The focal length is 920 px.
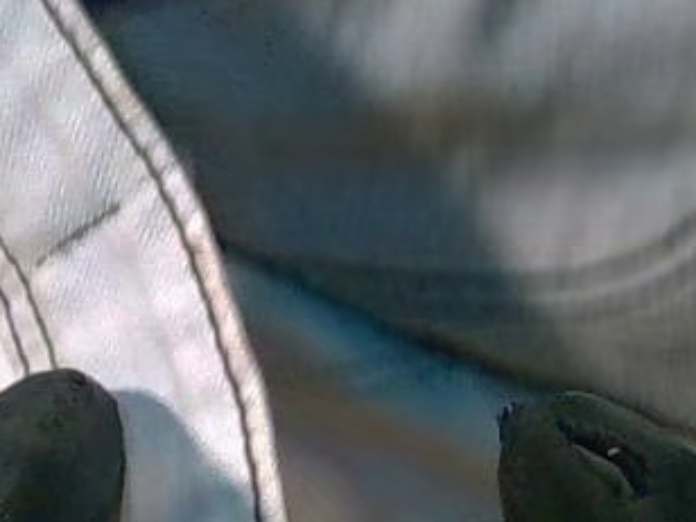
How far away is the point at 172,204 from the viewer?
107 mm

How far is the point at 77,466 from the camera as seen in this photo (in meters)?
0.08

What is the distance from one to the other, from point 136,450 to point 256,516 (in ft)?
0.05

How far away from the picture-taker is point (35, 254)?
4.55 inches

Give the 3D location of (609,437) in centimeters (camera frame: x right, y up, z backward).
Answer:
(2.4, -1.7, -8.8)

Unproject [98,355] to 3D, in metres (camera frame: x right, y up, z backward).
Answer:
(-0.031, -0.012, -0.110)

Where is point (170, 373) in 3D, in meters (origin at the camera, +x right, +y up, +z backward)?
(-0.021, -0.013, -0.104)

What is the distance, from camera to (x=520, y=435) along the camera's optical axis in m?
0.10

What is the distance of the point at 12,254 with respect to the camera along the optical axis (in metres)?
0.12

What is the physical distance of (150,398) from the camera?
0.10 metres

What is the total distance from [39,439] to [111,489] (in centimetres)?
1.3

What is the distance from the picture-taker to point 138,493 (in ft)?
0.33

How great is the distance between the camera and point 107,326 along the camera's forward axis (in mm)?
110

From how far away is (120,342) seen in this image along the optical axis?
0.355 ft
